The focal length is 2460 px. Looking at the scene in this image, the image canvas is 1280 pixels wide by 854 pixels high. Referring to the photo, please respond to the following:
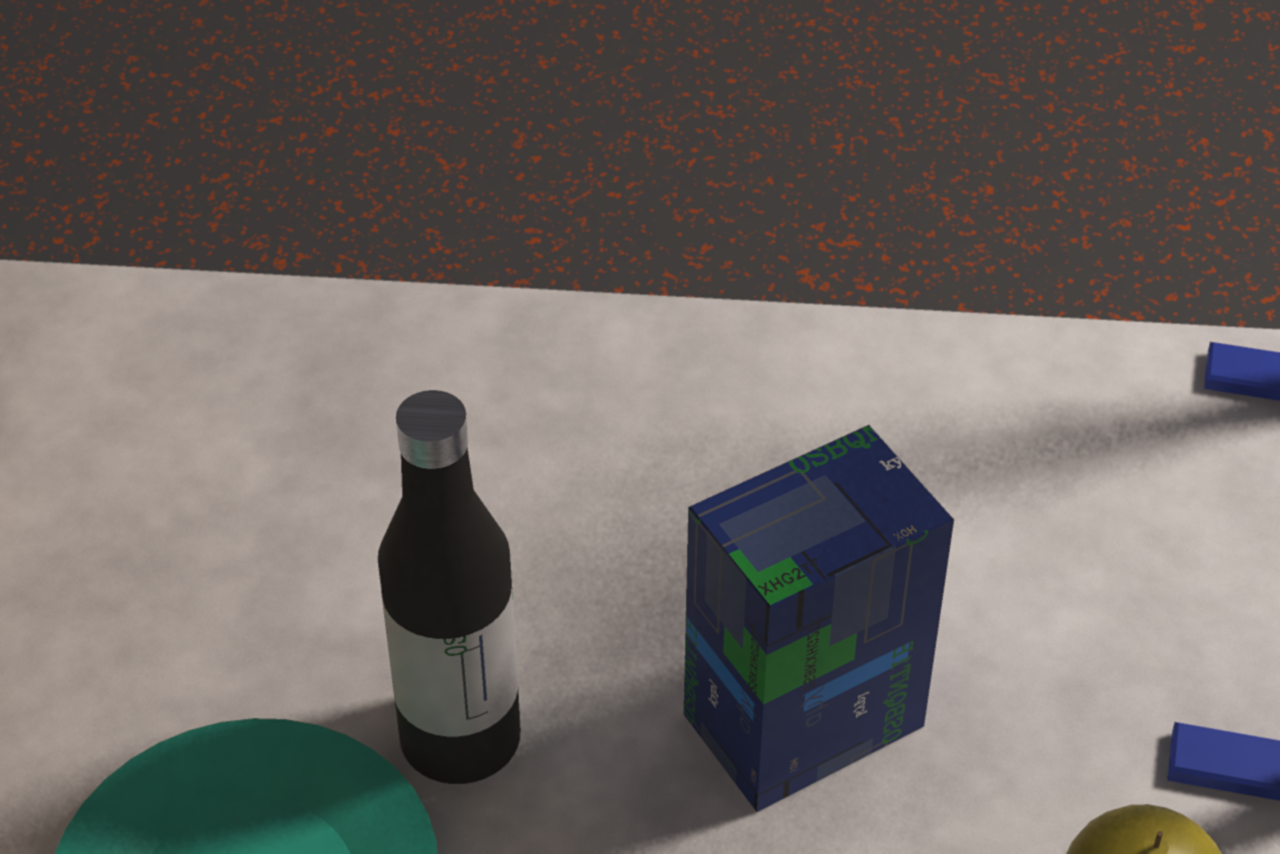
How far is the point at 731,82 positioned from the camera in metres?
2.510

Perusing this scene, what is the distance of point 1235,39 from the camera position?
100.69 inches

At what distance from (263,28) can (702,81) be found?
0.465 meters

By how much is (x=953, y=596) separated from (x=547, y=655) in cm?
21.3

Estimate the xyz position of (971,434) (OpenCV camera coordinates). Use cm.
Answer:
(18.2, 0.4, 135.1)

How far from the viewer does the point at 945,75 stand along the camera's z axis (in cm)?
251.8

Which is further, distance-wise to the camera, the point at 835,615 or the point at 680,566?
the point at 680,566

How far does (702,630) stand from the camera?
1151 mm

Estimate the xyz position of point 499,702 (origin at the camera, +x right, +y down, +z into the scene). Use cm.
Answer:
(-6.6, 13.0, 116.2)

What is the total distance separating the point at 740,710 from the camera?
114.8 centimetres

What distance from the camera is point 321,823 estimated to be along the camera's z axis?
1.175 metres

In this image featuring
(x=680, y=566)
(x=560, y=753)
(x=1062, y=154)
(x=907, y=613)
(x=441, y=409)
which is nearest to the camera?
(x=441, y=409)

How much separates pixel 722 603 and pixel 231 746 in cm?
25.9

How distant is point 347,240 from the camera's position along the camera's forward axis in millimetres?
2351

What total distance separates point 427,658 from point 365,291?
1.183 ft

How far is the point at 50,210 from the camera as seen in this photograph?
7.807 feet

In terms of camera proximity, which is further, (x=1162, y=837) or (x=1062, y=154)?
(x=1062, y=154)

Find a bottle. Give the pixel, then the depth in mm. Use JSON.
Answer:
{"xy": [448, 604], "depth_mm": 1093}
